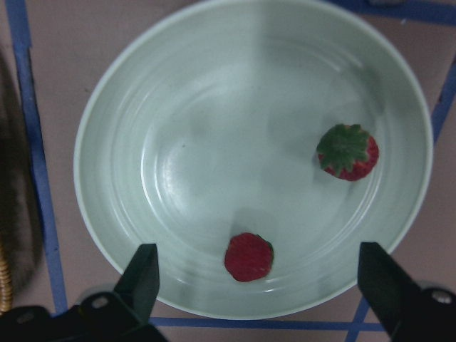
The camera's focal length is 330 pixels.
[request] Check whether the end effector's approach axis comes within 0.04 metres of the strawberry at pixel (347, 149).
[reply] Nope.
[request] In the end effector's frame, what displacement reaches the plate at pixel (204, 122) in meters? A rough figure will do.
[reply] Left by 0.03 metres, then up by 0.06 metres, then forward by 0.04 metres.
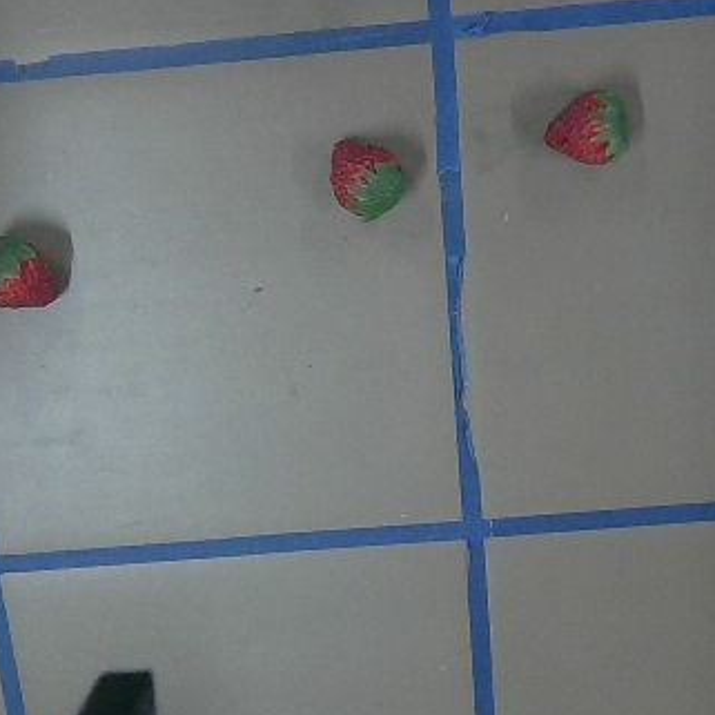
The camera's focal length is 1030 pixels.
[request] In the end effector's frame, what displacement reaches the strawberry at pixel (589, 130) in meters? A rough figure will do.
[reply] Right by 0.07 metres, then up by 0.11 metres, then forward by 0.29 metres.
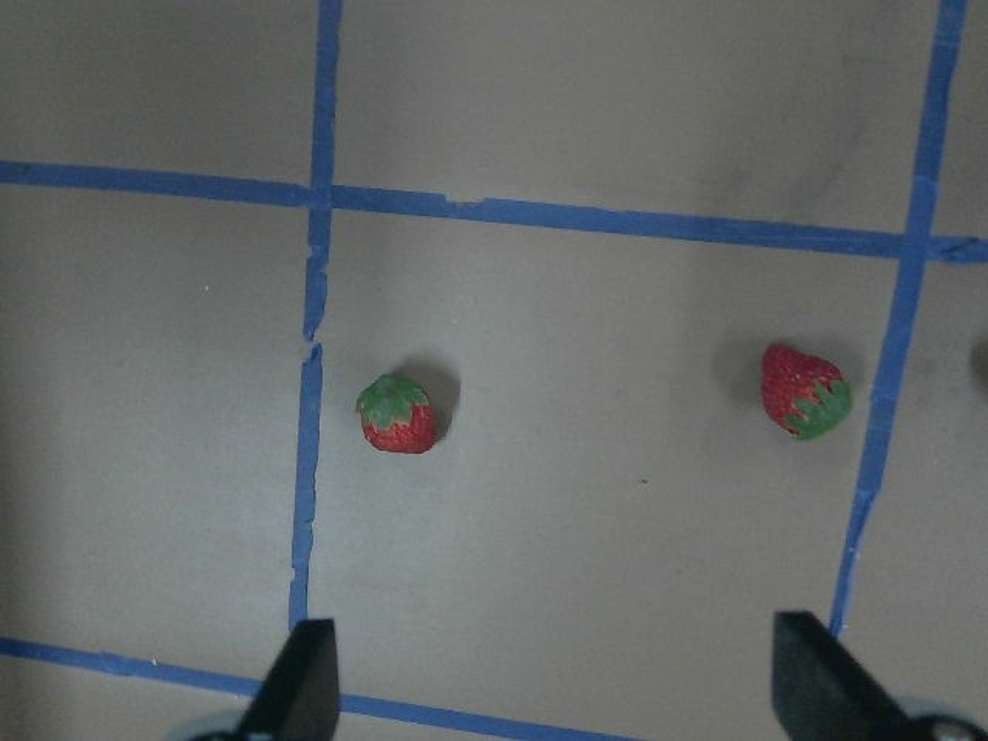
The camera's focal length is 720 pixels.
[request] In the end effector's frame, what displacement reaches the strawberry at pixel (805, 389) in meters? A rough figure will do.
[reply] Right by 0.10 metres, then up by 0.04 metres, then forward by 0.12 metres.
